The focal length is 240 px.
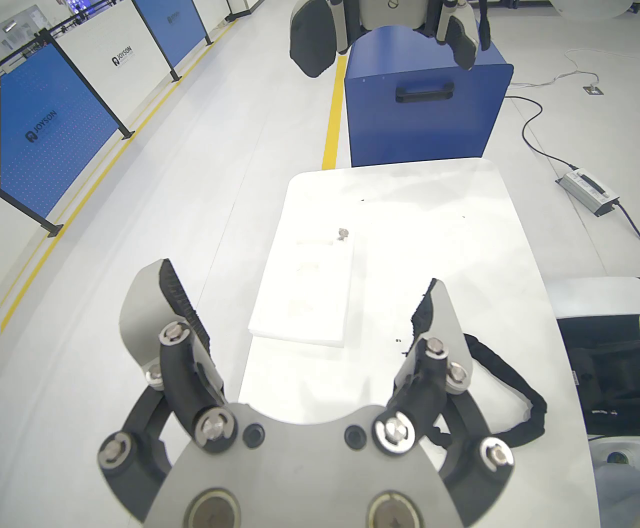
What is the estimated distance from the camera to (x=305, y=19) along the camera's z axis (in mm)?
177

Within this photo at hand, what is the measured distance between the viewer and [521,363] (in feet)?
1.30

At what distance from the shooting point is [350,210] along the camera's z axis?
0.66 metres

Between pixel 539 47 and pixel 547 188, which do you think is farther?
pixel 539 47

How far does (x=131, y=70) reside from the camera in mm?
2875

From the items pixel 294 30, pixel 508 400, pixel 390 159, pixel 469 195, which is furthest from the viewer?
pixel 390 159

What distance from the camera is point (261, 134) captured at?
2.12 metres

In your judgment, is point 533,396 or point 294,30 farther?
point 533,396

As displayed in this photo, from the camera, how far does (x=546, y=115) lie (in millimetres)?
1520

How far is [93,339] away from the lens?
138.5 cm

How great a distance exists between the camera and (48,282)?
180.0cm

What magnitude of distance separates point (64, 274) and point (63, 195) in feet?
3.36

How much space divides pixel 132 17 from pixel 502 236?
4.71 metres

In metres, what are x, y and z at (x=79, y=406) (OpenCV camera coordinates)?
(-1.205, 0.736, 1.170)

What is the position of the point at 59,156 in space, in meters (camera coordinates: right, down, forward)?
(-2.405, -1.085, 2.133)

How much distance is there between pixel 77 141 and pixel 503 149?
377.5 cm

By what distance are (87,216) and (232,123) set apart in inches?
65.00

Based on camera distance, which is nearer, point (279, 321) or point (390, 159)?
point (279, 321)

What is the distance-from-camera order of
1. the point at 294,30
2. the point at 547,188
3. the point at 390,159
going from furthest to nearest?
1. the point at 547,188
2. the point at 390,159
3. the point at 294,30

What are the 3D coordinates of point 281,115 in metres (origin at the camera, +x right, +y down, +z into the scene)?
(-0.238, -1.443, 2.219)

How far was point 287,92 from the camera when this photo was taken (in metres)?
2.44

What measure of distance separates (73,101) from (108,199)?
3.805 feet

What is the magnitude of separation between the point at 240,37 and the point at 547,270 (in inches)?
218.15
